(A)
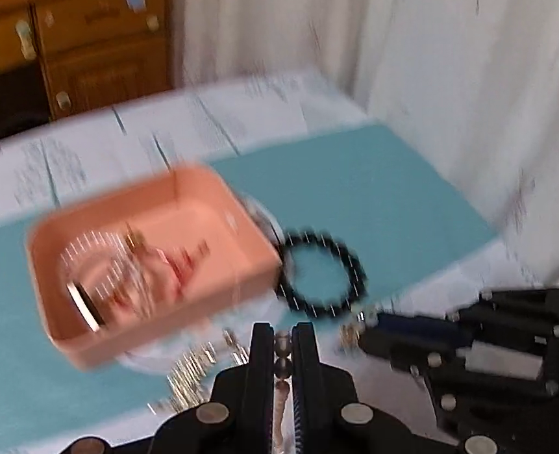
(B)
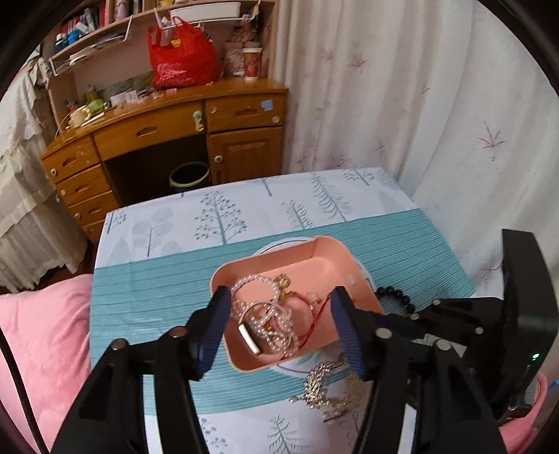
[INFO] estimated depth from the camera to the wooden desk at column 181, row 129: 72.2 centimeters.
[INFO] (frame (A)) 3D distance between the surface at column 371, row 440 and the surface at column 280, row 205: 34.2 centimeters.
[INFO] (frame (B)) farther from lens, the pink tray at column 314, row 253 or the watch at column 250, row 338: The pink tray.
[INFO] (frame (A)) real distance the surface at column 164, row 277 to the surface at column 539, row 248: 39.0 centimeters.
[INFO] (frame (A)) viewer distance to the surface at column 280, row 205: 40.1 centimeters.
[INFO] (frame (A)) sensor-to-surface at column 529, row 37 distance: 31.4 centimeters.
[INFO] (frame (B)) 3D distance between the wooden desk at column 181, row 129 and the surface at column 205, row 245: 66.2 centimeters.
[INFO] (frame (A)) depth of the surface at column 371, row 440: 6.5 centimeters.
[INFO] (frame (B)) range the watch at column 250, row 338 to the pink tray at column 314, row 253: 15.3 centimeters.
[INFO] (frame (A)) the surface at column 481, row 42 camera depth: 35.4 centimeters.
